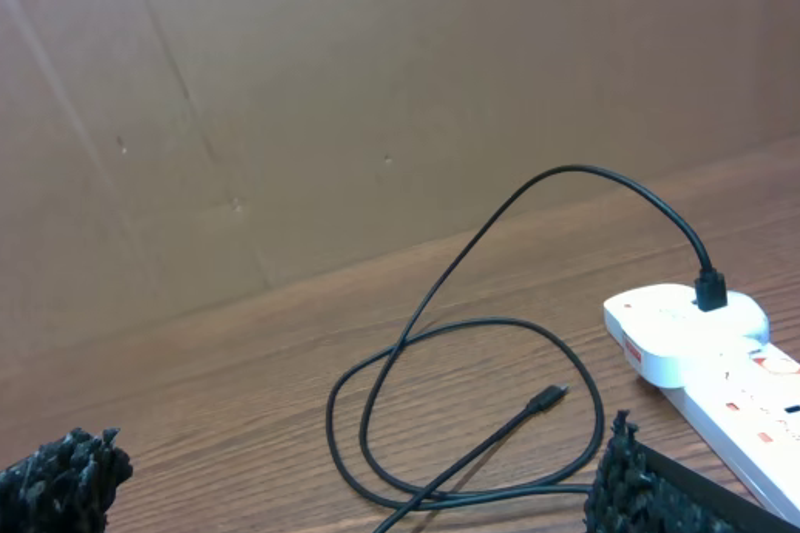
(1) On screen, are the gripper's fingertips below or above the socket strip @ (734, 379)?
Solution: Below.
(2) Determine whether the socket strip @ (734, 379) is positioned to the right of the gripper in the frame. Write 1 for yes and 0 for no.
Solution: 1
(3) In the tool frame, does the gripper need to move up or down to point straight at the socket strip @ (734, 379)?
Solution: Down.
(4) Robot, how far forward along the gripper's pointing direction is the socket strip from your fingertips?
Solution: 155mm.
